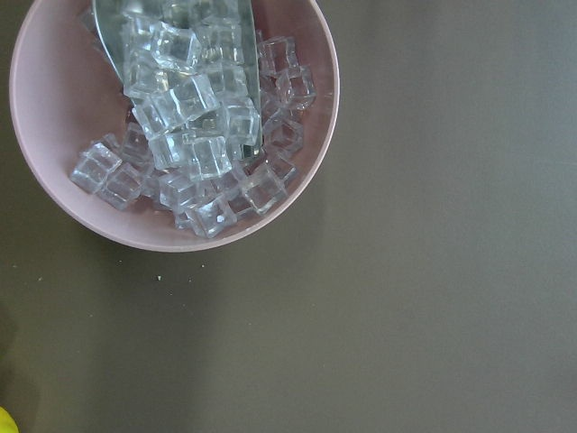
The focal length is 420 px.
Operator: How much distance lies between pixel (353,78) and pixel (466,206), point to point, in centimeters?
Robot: 14.3
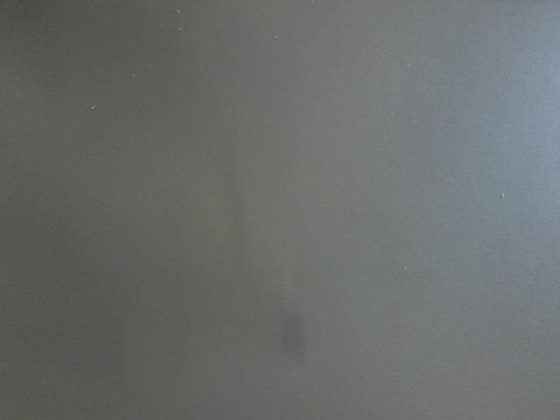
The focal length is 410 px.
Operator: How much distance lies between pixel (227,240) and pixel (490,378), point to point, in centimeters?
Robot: 15.7
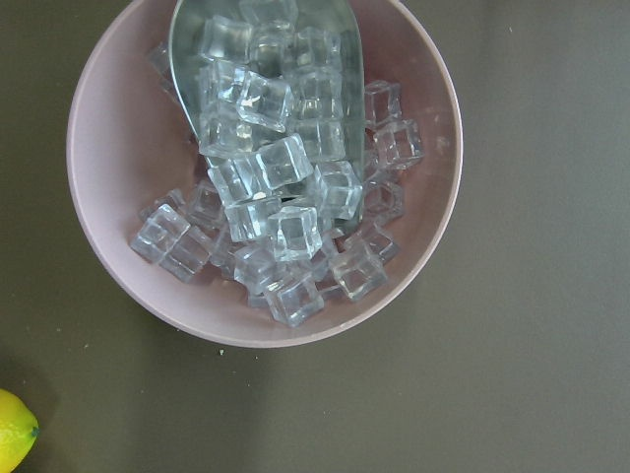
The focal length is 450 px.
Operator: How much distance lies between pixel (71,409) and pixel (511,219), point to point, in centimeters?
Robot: 34.7
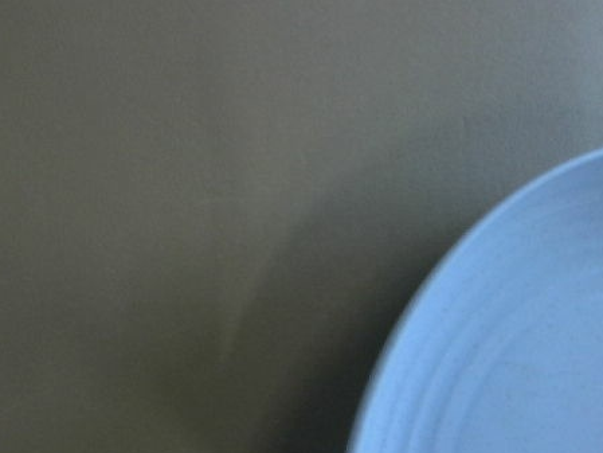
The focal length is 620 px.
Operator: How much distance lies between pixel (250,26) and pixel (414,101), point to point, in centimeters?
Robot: 5.8
